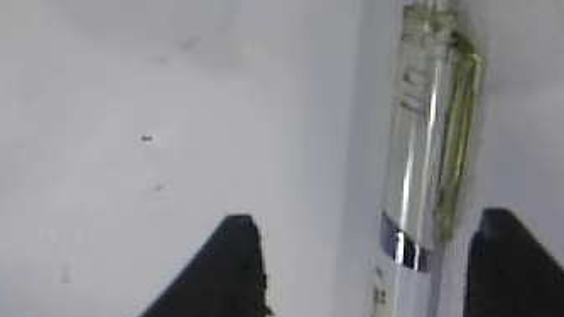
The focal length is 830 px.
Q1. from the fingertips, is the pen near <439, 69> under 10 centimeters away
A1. yes

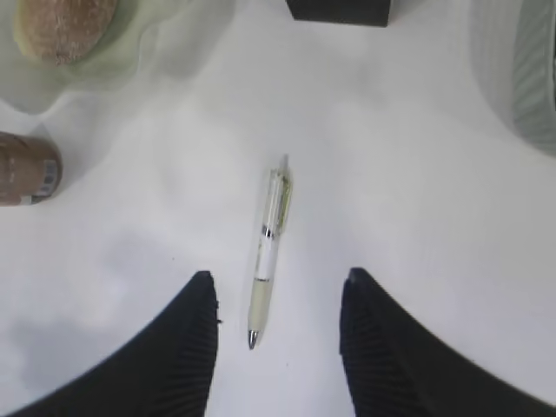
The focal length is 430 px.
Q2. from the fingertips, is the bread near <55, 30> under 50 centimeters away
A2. yes

